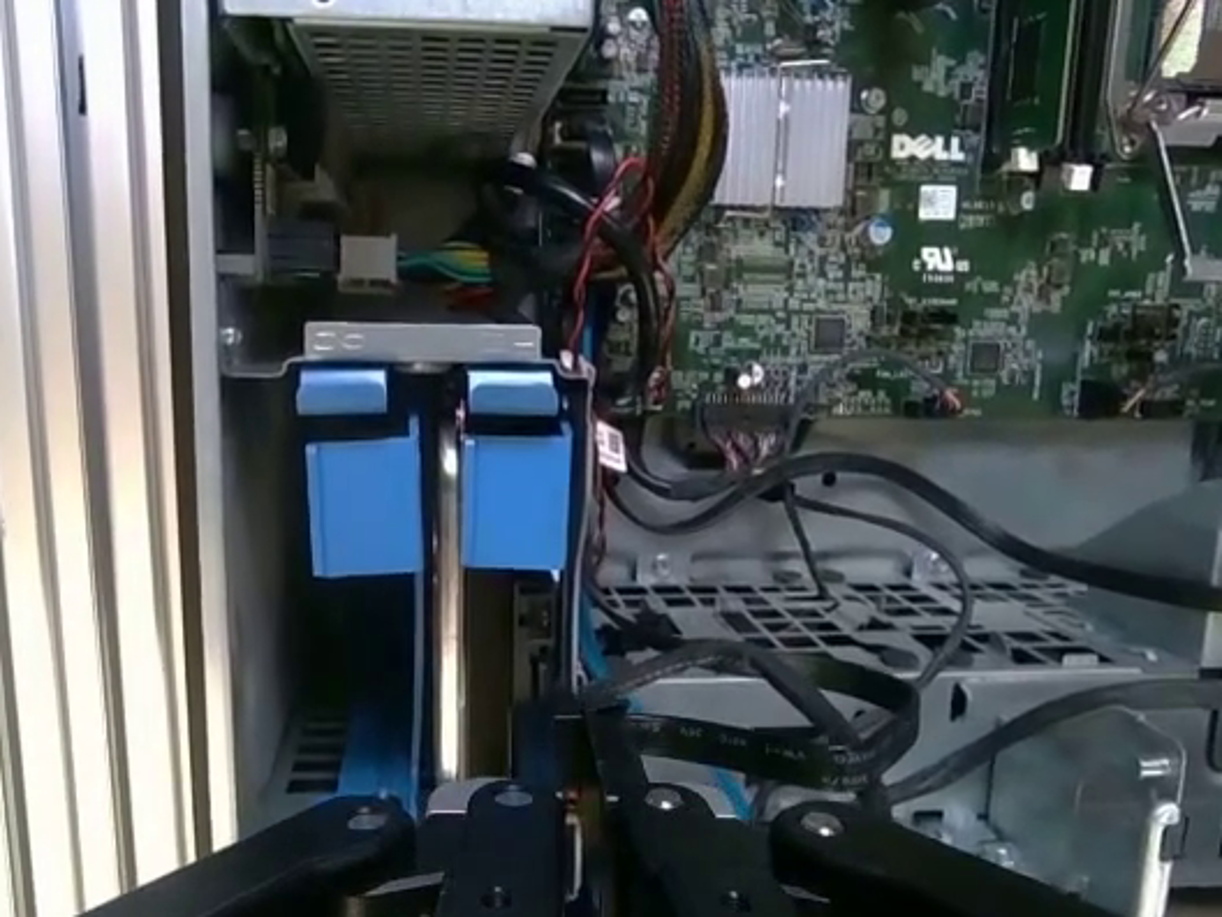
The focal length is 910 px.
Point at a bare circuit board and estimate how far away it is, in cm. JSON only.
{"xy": [1033, 288], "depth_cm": 31.6}
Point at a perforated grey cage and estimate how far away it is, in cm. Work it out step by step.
Position in the image: (436, 10)
Opposite edges: (288, 21), (591, 21)
Size in pixels = 591 - 288 = 303 px
Physical size ≈ 5.1 cm
Distance from the camera = focal length * physical size / size in pixels = 910 * 5.1 / 303 = 15.3 cm
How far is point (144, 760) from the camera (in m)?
0.347
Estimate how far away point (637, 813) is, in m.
0.101
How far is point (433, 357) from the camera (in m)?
0.170
